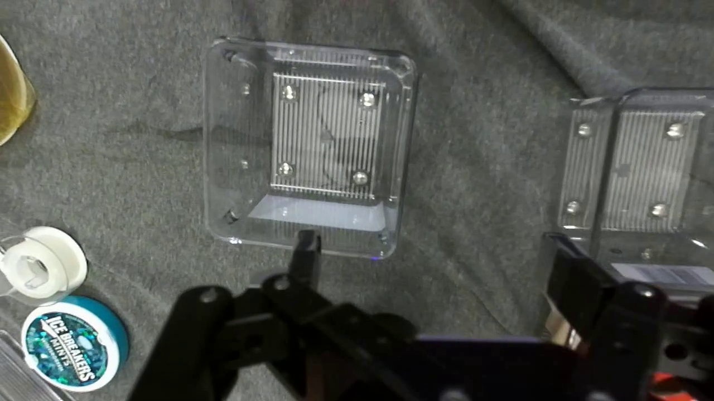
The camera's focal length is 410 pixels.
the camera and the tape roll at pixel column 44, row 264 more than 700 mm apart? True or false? false
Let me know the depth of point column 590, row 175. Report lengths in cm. 26 cm
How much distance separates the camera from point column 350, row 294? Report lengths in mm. 309 mm
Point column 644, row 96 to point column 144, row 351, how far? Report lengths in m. 0.41 m
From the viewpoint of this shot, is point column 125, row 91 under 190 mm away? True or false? false
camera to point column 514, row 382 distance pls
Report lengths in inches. 3 in
